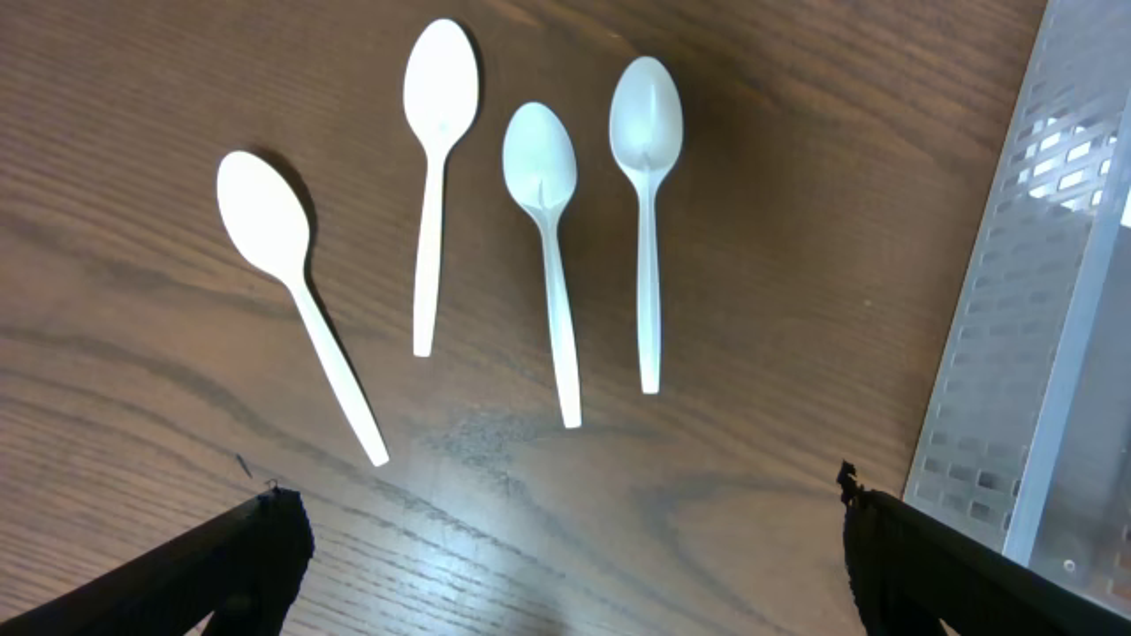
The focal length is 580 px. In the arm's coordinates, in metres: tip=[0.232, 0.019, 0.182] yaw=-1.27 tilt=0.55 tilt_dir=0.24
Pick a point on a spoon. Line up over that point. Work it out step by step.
Spoon: at (260, 209)
Where the gripper would land: (552, 422)
Gap right in the image: about -0.147 m
Gap up in the image: about 0.103 m
Image right, in the arm's axes = (cos(yaw), sin(yaw)) = (cos(-1.27), sin(-1.27)) = (0.296, -0.955)
Image up, in the arm's axes = (-sin(yaw), cos(yaw)) = (0.955, 0.296)
Move = gap right * image right + gap up * image up = -0.147 * (0.296, -0.955) + 0.103 * (0.955, 0.296) = (0.055, 0.171) m
Goal = tip + move = (0.232, 0.019) + (0.055, 0.171) = (0.287, 0.190) m
Distance to move = sqrt(0.055^2 + 0.171^2) = 0.180 m
Already lined up (within 0.02 m)? 0.180 >= 0.02, so no
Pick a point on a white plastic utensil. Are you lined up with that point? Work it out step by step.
White plastic utensil: at (539, 165)
Where the gripper would land: (552, 422)
Gap right in the image: about -0.009 m
Gap up in the image: about 0.129 m
Image right, in the arm's axes = (cos(yaw), sin(yaw)) = (cos(-1.27), sin(-1.27)) = (0.296, -0.955)
Image up, in the arm's axes = (-sin(yaw), cos(yaw)) = (0.955, 0.296)
Move = gap right * image right + gap up * image up = -0.009 * (0.296, -0.955) + 0.129 * (0.955, 0.296) = (0.121, 0.047) m
Goal = tip + move = (0.232, 0.019) + (0.121, 0.047) = (0.353, 0.066) m
Distance to move = sqrt(0.121^2 + 0.047^2) = 0.130 m
Lined up (within 0.02 m)? 0.130 >= 0.02, so no
